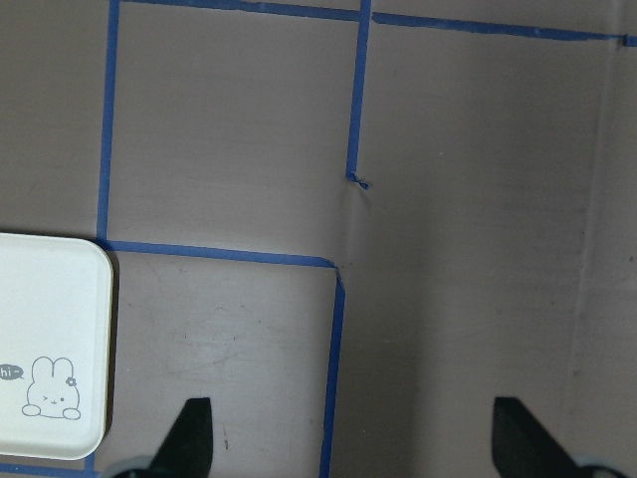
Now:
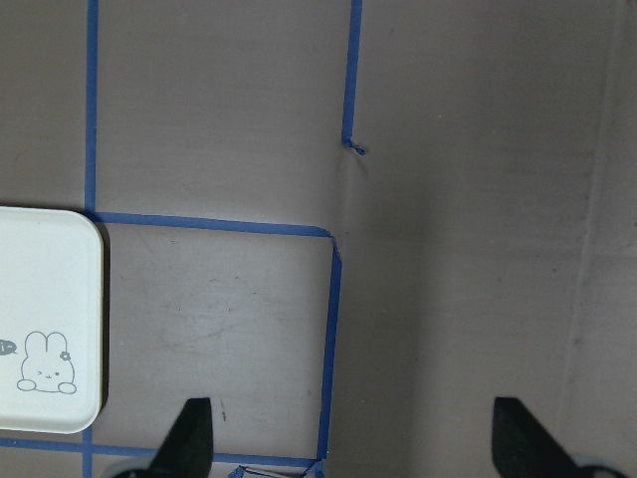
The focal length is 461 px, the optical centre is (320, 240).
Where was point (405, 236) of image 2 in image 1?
[407, 268]
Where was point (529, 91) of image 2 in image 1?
[525, 130]
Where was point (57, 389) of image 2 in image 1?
[61, 415]
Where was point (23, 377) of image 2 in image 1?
[28, 403]
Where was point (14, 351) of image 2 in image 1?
[20, 375]
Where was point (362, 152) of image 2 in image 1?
[366, 187]
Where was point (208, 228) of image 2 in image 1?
[215, 257]
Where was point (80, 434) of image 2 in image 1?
[82, 461]
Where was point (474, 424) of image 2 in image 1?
[474, 456]
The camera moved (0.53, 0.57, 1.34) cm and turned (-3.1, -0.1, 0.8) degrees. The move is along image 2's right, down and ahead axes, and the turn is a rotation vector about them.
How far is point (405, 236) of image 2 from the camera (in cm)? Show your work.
In image 1: (407, 268)
Lens distortion: small
With the camera's turn undone = (407, 268) rotated by (3.1, 0.1, -0.8) degrees = (408, 242)
Disparity in y = 242 - 236 = 6 px, too small to triangulate
Estimated depth ≈ 44.8 cm
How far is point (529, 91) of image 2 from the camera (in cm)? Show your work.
In image 1: (525, 130)
Lens distortion: small
With the camera's turn undone = (525, 130) rotated by (3.1, 0.1, -0.8) degrees = (527, 100)
Disparity in y = 100 - 91 = 9 px, too small to triangulate
Estimated depth ≈ 43.2 cm
